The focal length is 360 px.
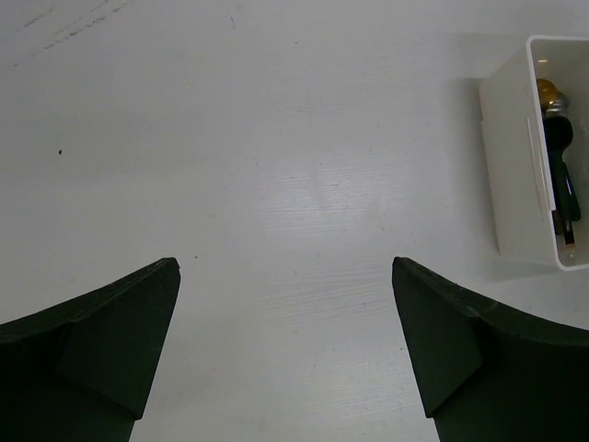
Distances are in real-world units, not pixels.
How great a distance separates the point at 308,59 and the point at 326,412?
42.3 centimetres

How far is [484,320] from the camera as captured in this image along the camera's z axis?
8.0 cm

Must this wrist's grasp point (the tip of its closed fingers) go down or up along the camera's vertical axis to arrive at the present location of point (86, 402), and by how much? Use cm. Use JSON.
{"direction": "down", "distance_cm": 2.6}

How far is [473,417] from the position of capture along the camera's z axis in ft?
0.268

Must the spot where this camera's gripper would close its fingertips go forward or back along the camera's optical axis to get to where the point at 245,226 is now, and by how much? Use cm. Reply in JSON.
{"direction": "forward", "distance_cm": 26.2}

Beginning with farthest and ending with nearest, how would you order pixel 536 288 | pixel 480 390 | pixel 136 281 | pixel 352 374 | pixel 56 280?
pixel 536 288, pixel 352 374, pixel 56 280, pixel 136 281, pixel 480 390

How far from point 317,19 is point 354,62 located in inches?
2.74

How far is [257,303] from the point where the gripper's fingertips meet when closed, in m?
0.270

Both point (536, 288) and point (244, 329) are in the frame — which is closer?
point (244, 329)

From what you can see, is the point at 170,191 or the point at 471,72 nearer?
the point at 170,191

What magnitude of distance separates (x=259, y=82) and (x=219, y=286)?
244 mm

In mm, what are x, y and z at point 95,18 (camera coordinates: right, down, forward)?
(-223, -229, 393)

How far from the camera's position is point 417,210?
1.501 ft

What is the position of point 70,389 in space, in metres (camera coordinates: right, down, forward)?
(-0.050, 0.036, 0.079)

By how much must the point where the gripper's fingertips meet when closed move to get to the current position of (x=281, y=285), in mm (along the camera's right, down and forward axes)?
(-12, 52, 265)

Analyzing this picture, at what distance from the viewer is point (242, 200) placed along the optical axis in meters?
0.413

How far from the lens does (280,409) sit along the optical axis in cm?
40.3

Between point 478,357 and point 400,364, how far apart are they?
0.395 metres

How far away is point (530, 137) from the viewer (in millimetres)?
405

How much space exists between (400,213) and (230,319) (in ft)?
0.795

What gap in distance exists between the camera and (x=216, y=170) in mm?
409

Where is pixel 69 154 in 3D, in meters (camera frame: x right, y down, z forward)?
(-0.242, -0.076, 0.378)

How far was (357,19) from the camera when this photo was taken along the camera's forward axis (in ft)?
1.513

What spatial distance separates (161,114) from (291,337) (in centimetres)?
29.1

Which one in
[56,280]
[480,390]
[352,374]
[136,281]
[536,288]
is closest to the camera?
[480,390]

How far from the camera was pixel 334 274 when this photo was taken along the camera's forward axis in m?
0.428

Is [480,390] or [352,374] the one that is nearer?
[480,390]
